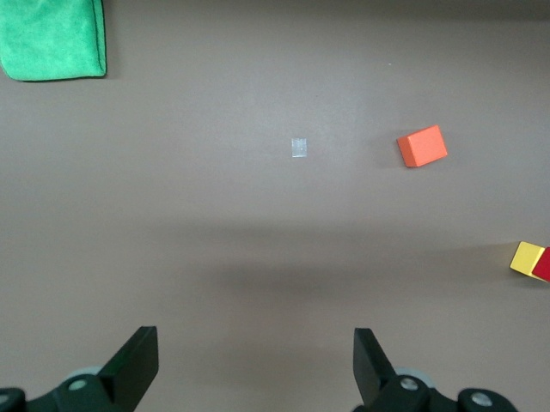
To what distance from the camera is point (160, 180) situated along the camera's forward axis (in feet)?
1.844

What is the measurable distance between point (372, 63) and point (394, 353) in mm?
502

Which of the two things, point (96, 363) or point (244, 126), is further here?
point (96, 363)

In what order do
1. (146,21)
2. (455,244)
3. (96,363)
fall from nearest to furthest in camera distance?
(146,21), (455,244), (96,363)

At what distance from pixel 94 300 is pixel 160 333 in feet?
0.433

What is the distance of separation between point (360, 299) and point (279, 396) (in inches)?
9.33

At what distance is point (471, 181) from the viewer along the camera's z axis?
0.554m

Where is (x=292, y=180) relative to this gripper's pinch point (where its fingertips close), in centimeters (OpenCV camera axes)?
(3.5, -11.1, 39.4)

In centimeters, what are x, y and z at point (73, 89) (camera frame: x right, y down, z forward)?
(-33.7, -19.8, 54.4)

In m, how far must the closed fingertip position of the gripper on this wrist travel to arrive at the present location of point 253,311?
0.443

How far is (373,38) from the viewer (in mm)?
526

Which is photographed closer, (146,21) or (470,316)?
(146,21)

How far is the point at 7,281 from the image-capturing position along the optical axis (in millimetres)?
592

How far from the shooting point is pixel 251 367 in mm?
606

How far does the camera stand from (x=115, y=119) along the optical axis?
0.550 meters

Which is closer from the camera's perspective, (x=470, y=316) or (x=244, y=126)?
(x=244, y=126)

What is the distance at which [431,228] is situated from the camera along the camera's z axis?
566mm

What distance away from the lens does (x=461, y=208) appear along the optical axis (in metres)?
0.560

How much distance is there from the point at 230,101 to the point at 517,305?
60.9 cm

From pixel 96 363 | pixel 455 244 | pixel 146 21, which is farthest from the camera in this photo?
pixel 96 363

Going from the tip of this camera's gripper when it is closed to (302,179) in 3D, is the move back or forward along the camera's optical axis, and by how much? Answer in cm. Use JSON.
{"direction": "forward", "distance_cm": 39.4}

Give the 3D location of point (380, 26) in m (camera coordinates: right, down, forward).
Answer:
(0.162, -0.291, 0.523)

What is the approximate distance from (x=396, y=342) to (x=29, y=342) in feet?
2.193

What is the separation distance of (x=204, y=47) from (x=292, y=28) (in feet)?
0.470

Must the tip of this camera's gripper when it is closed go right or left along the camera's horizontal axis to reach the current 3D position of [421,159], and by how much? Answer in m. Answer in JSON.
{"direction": "right", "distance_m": 0.228}

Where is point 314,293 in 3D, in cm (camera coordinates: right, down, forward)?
(6.5, 14.6, 58.4)

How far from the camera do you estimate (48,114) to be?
0.550 metres
